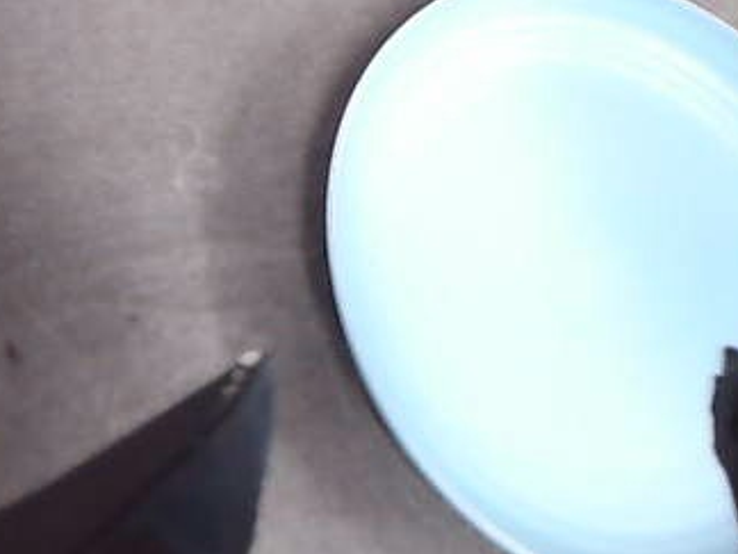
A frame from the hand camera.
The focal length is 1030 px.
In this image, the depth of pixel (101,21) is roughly 30.8 cm.
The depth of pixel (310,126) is 31.8 cm.
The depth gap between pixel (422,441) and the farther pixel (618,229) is 5.6 cm.
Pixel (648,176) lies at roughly 34.5 cm from the camera.
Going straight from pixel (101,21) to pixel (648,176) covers 18.1 cm.
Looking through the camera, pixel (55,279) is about 28.0 cm away.
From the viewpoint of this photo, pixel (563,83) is 34.5 cm away.
